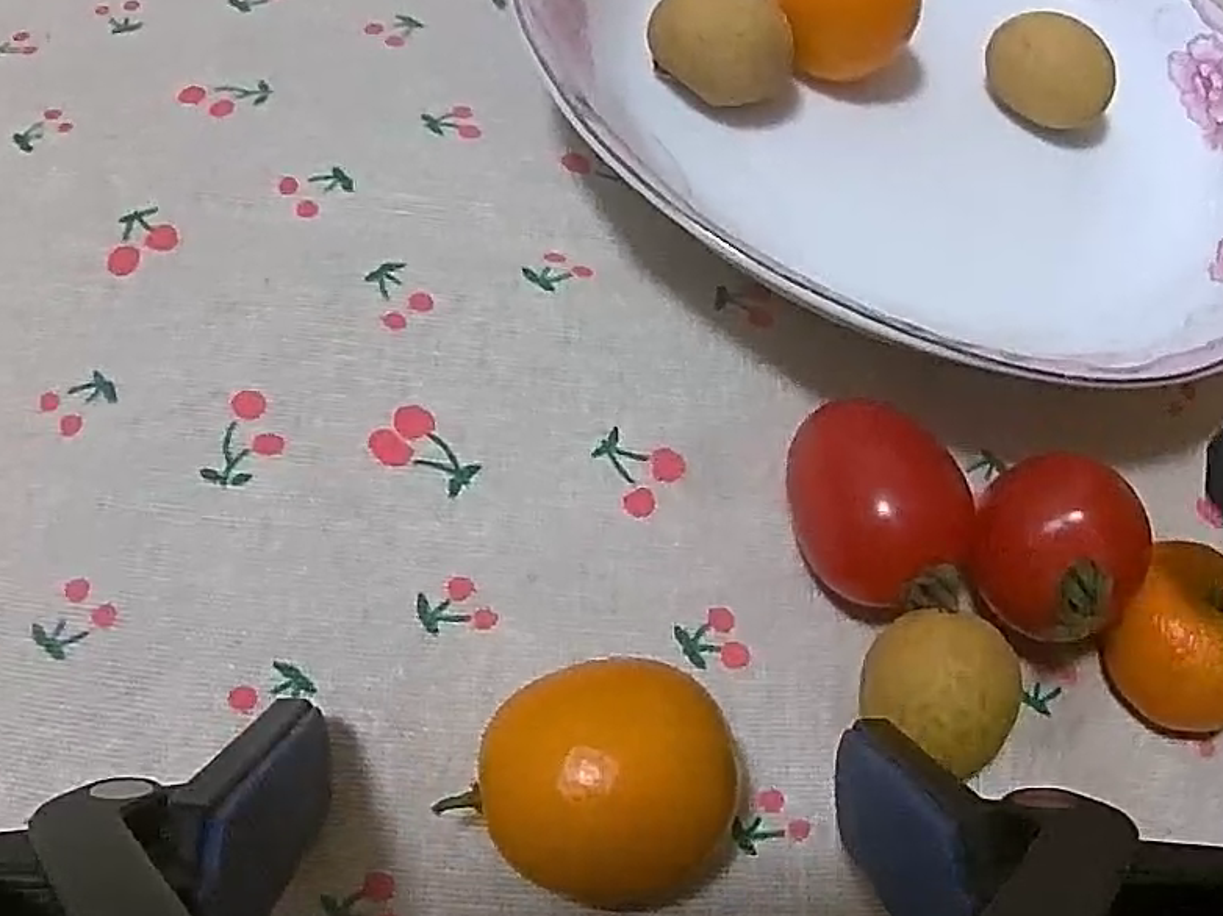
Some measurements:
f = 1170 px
Input: Ignore everything else; how wide is the red tomato at 878,497 (inches)? Digits only.
Output: 1.1
Input: Give an estimate of the distance between the red tomato at 878,497 and the small orange at 1190,646. Give it in inches. Digits only.
Output: 2.4
Input: Which sits further from the lens, the small yellow fruit at 939,674 or the white flowered plate at 1156,244?
Output: white flowered plate
Input: How far does the small yellow fruit at 939,674 sit from the white flowered plate at 1156,244 (inches)? Digits only.
Output: 5.1
